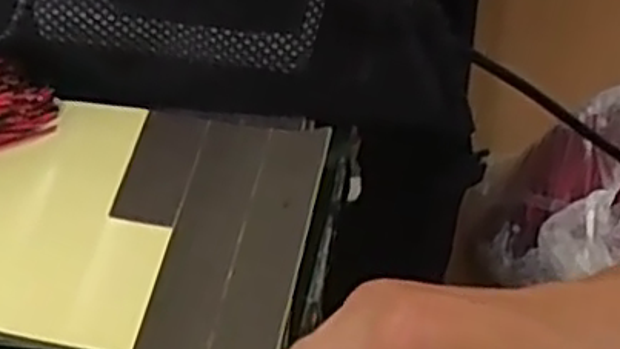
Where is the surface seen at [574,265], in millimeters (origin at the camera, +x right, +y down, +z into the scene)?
(173, 59, 604)

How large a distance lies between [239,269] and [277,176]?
48 millimetres

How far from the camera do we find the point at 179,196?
401 mm

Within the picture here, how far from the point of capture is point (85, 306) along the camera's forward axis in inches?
14.64

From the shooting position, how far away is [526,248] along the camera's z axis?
721 mm

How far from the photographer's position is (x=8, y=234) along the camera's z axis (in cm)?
39.4

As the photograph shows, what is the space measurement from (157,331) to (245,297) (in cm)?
3.8

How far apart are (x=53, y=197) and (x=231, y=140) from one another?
84mm

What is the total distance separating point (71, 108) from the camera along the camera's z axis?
1.409 ft

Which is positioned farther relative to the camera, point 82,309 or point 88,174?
point 88,174

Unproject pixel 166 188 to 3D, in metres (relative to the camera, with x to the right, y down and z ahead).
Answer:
(-0.064, 0.006, 0.402)

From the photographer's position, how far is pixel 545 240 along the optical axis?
2.078 feet

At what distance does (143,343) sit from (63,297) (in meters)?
0.041

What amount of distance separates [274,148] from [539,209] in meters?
0.365

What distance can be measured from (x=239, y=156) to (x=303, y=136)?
0.101 ft

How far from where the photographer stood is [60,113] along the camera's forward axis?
429 millimetres

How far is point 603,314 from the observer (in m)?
0.257

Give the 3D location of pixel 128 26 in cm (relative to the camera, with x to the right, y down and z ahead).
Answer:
(-8.8, -7.1, 43.6)

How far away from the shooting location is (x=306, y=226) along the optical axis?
1.286ft
